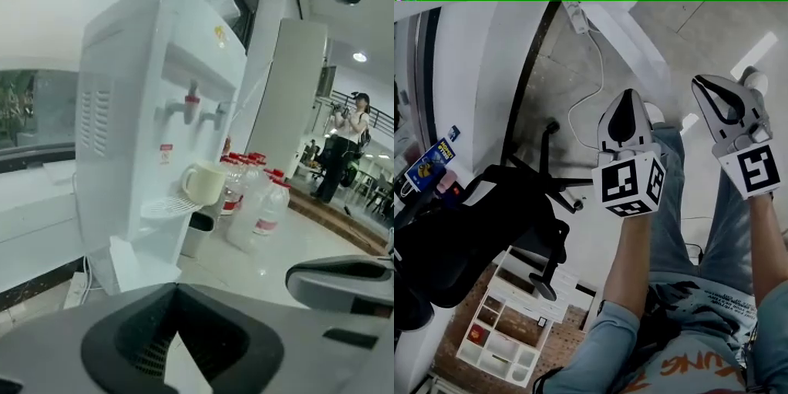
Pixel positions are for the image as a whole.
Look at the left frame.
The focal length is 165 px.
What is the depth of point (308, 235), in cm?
130.0
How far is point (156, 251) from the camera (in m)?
0.710
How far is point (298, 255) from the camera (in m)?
1.026
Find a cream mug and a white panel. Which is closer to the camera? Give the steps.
Cream mug: at (204, 183), depth ~ 37.6 cm
White panel: at (128, 262), depth ~ 29.8 cm
Comparison: 29.8 < 37.6
Closer to the camera: white panel
